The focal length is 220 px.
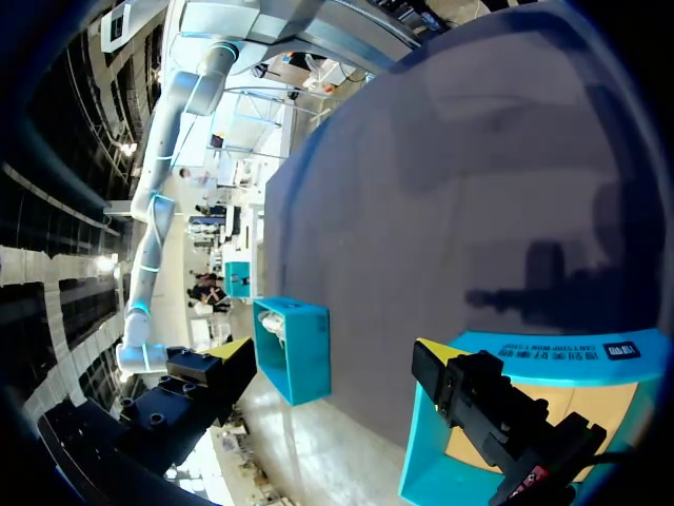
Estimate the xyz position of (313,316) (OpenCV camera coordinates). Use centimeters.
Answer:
(-6.2, 16.6, 61.8)

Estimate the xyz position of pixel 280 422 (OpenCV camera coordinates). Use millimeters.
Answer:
(-1081, 3257, 3463)

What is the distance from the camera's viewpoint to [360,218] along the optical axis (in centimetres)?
53.4

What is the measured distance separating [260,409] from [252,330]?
2.474m

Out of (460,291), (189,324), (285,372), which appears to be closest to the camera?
(460,291)

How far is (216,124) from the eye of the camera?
10.385ft

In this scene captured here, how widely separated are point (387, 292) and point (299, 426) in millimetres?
3502

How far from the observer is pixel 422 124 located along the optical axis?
0.370 meters

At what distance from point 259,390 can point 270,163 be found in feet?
16.344

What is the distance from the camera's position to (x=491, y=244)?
0.279 metres

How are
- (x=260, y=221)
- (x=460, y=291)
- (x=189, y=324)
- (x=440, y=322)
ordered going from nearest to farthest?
(x=460, y=291)
(x=440, y=322)
(x=260, y=221)
(x=189, y=324)

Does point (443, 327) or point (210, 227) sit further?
point (210, 227)

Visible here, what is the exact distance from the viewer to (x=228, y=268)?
1679 mm

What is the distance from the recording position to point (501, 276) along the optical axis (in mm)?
263

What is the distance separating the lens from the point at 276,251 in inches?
40.46

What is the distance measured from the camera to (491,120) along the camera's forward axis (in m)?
0.250

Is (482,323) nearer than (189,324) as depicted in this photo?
Yes

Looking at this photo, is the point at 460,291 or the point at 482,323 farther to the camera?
the point at 460,291

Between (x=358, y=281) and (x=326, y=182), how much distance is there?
0.328 metres

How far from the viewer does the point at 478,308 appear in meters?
0.293

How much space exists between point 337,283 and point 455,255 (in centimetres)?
34.7

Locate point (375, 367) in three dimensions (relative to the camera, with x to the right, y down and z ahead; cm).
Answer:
(9.5, 25.7, 47.6)

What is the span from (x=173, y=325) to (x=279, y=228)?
302.51 inches
